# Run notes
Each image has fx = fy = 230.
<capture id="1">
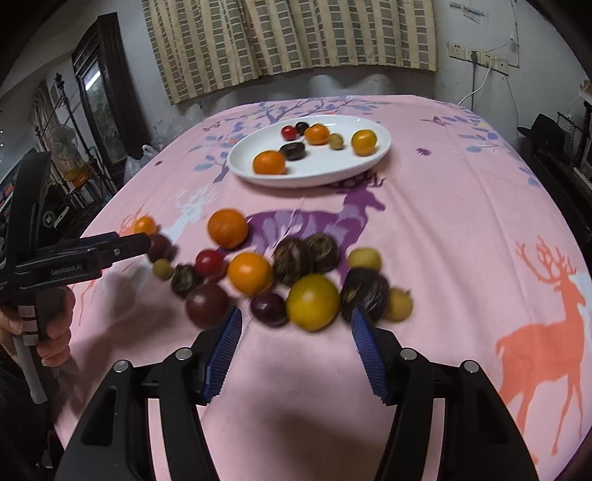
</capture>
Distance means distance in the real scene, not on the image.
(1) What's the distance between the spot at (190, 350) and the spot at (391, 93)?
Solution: 1174 millimeters
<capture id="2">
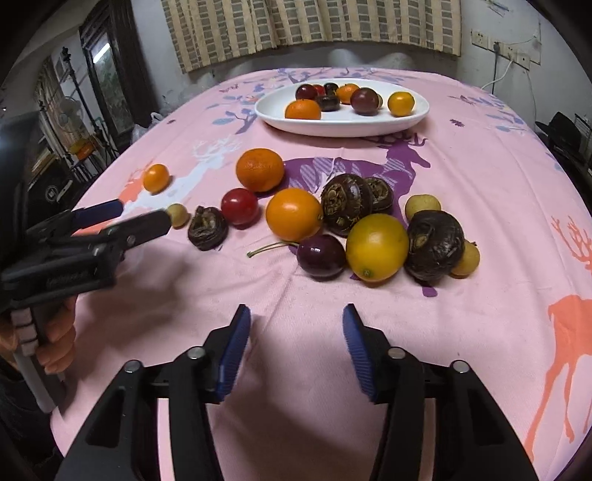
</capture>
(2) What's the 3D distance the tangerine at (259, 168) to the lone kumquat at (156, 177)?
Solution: 157 millimeters
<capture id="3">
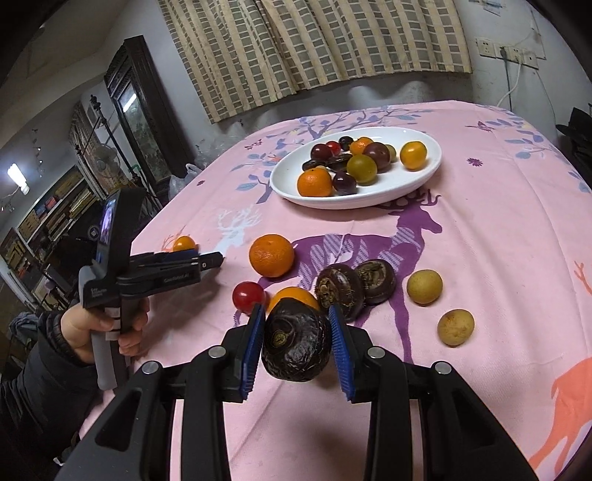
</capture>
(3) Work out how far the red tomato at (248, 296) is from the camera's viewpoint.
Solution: 190 millimeters
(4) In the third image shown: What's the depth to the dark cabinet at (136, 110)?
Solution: 1116 millimeters
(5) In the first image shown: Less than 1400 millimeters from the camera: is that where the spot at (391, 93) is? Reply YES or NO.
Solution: YES
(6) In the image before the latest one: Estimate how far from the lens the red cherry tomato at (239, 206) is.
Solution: 167 millimeters
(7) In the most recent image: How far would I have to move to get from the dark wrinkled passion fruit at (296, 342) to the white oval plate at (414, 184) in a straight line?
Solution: 202 millimeters
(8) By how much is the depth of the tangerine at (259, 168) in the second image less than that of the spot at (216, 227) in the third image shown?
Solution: 163 millimeters
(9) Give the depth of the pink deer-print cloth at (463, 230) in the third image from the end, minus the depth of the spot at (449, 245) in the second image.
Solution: 89 millimeters
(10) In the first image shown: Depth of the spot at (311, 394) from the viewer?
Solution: 132 millimeters
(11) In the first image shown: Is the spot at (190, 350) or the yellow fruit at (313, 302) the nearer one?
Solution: the spot at (190, 350)
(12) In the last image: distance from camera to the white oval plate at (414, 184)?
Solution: 212 millimeters
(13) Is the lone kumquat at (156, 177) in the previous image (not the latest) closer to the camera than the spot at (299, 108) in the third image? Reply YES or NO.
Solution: YES
